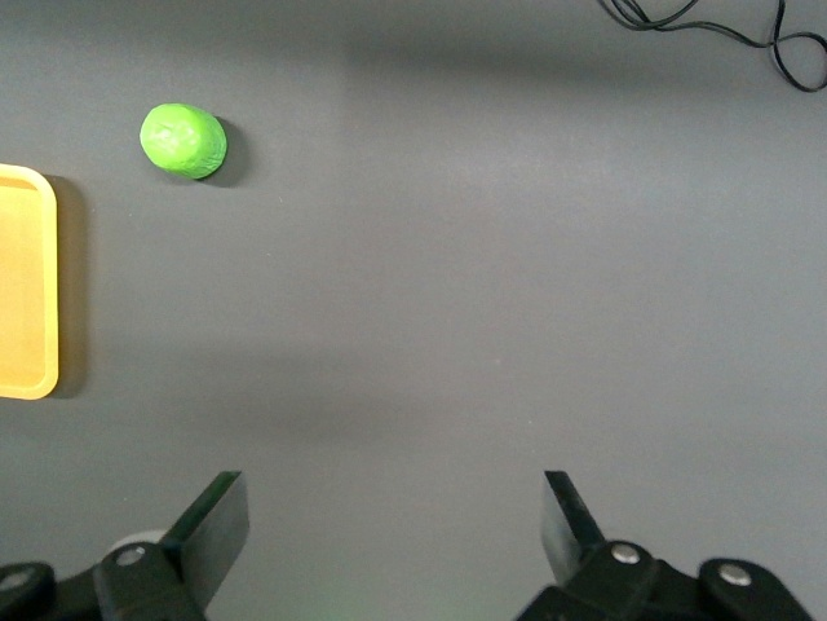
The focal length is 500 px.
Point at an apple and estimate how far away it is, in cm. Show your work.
Pixel: (182, 140)
Opposite edges: (172, 172), (195, 107)
Span in pixels = √((195 - 172)² + (172 - 107)²) = 69 px
Actual span ≈ 6.9 cm
Distance from the camera = focal length × actual span / span in pixels = 500 × 6.9 / 69 = 50.0 cm
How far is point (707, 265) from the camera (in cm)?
56.5
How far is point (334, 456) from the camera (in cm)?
61.4
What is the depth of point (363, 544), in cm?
63.6
